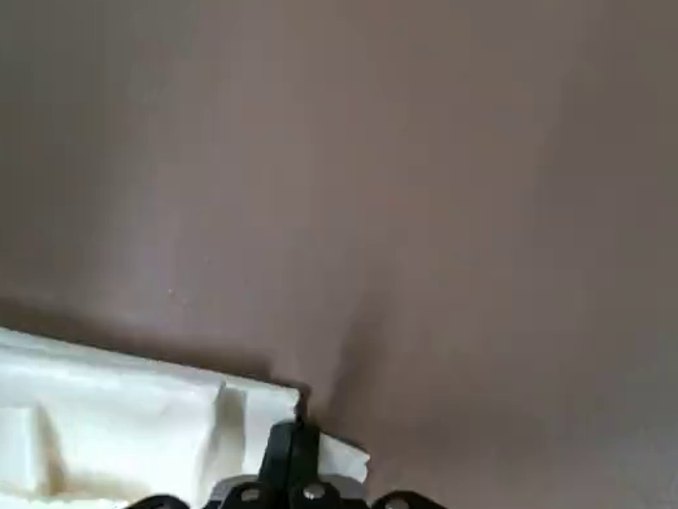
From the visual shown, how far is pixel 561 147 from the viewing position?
13.8 centimetres

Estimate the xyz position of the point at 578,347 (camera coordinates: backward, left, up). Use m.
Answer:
(-0.140, -0.066, -0.026)

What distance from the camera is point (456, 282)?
144 mm

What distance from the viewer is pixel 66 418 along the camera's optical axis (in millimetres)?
162

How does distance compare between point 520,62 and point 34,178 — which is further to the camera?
point 34,178

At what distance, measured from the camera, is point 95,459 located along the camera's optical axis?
0.163 metres

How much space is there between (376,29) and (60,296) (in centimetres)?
12.9

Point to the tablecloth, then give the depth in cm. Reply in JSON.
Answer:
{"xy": [65, 431], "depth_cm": 16.3}

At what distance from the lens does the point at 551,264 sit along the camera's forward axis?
5.50 inches

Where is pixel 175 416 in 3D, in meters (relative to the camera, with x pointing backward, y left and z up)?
(-0.158, 0.052, -0.052)

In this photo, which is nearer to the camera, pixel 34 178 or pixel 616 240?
pixel 616 240

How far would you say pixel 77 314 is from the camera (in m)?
0.161

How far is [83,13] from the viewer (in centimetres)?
15.6

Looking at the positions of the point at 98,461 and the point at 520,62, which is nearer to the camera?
the point at 520,62

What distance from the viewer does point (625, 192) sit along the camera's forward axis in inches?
5.36

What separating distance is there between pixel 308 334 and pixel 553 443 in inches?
3.02

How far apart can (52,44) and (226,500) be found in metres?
0.147

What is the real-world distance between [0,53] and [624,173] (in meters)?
0.192
